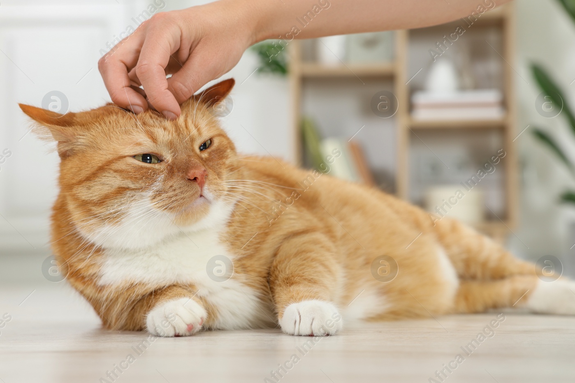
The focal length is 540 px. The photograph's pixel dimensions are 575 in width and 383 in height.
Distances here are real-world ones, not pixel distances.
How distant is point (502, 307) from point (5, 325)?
1.54 m

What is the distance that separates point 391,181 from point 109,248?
275 centimetres

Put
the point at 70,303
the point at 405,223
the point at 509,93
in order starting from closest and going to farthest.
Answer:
the point at 405,223 < the point at 70,303 < the point at 509,93

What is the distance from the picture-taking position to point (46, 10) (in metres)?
3.94

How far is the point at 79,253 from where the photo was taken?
138 cm

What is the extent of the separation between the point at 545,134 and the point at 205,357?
9.82 feet

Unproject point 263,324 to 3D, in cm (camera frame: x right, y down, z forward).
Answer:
(-6, 35, 144)

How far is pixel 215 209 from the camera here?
138 cm

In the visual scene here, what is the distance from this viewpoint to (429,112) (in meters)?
3.41

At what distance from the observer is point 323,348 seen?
109 centimetres

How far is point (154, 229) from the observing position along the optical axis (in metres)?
1.34

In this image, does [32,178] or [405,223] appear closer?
[405,223]

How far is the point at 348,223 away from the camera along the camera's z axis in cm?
167

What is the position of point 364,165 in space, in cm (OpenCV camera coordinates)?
(51, -17, 359)

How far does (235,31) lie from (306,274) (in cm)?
63

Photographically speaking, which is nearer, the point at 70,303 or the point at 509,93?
the point at 70,303

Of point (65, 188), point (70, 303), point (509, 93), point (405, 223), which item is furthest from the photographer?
point (509, 93)

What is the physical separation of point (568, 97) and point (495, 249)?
7.61 feet

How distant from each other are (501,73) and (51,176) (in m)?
3.18

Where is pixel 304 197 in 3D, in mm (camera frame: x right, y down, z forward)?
(50, 17, 1639)

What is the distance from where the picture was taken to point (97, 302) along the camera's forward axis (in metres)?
1.40

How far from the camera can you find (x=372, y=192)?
1971 millimetres

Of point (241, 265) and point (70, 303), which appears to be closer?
point (241, 265)
